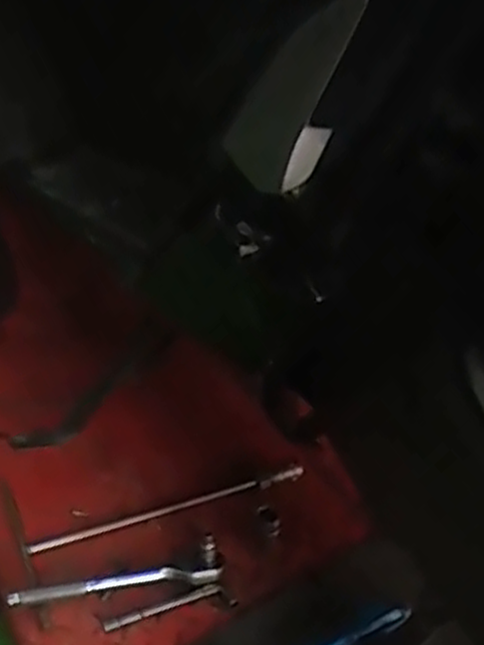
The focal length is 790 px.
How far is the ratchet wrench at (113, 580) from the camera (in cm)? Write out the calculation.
Opposite edges: (10, 607), (216, 562)
Real span across the line of sight ≈ 18.6 cm
Span in pixels = sqrt((216 - 10)^2 + (607 - 562)^2) = 211 px
Distance = focal length * real span / span in pixels = 790 * 18.6 / 211 = 69.6 cm
